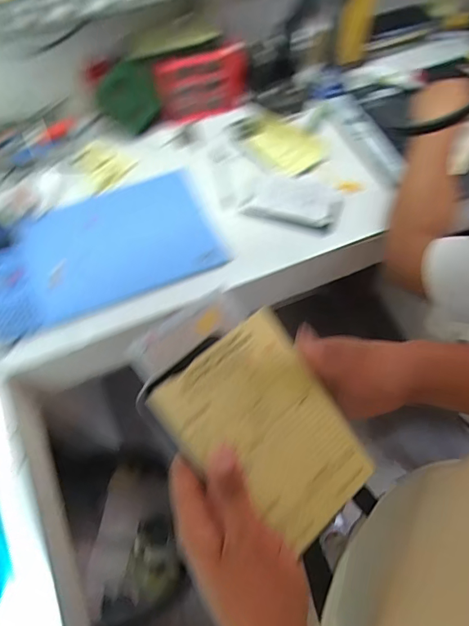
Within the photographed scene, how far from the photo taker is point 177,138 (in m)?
0.810

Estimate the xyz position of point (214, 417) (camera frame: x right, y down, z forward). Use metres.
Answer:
(-0.013, 0.072, 0.295)

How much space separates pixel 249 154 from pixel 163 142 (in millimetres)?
157

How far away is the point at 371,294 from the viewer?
1163 mm

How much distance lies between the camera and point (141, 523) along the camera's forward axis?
935mm

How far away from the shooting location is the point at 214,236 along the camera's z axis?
73.3cm

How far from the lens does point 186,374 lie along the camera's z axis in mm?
292

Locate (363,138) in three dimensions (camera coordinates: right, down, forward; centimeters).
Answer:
(24.3, -32.8, 82.2)

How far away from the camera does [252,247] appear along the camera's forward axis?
747 millimetres

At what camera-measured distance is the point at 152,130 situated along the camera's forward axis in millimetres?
799

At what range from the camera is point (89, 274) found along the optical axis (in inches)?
26.56

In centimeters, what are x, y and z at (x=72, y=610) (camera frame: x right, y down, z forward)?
(-21.8, 40.1, 57.5)

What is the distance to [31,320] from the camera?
639 mm

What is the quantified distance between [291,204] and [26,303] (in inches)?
17.83

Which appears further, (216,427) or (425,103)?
(425,103)

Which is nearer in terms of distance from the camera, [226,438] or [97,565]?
[226,438]

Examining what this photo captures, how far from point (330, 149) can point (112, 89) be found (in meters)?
0.401

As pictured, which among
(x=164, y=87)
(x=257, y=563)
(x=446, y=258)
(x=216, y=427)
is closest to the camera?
(x=257, y=563)

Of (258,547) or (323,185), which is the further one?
(323,185)

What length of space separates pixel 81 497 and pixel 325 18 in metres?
1.023

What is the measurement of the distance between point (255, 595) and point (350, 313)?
1.044 m

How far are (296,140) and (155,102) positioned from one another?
259 millimetres

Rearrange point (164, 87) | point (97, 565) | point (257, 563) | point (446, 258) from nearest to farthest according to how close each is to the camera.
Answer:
point (257, 563)
point (446, 258)
point (164, 87)
point (97, 565)
